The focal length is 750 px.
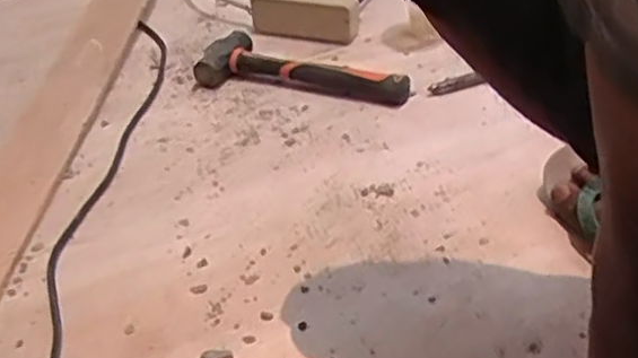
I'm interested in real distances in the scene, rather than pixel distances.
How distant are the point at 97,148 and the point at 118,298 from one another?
240 mm

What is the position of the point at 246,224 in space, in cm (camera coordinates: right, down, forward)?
(-7.4, 4.6, 76.6)

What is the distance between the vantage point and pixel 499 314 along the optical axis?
649 millimetres

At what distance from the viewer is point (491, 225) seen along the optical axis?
746 millimetres

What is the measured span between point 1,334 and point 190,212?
221mm

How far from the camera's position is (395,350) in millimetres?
629

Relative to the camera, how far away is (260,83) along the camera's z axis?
976 millimetres

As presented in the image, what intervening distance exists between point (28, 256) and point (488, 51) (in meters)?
0.489

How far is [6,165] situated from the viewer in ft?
2.747

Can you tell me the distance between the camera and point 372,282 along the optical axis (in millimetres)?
693

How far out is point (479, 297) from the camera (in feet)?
2.191

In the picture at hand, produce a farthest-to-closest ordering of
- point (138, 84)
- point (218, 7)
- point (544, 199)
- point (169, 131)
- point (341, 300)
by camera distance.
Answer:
1. point (218, 7)
2. point (138, 84)
3. point (169, 131)
4. point (544, 199)
5. point (341, 300)

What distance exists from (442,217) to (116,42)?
1.753 feet

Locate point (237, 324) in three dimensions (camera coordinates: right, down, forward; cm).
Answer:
(-7.1, 12.7, 65.8)

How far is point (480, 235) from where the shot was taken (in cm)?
73.6

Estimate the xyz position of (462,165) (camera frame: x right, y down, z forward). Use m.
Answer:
(0.156, -0.015, 0.826)

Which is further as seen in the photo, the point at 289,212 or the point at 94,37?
the point at 94,37

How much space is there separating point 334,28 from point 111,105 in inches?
13.26

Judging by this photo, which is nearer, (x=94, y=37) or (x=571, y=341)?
(x=571, y=341)

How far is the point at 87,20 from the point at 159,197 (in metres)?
0.419

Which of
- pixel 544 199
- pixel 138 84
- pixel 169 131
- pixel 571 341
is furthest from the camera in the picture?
pixel 138 84

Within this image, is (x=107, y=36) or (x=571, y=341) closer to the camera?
(x=571, y=341)

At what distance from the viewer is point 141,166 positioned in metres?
0.836
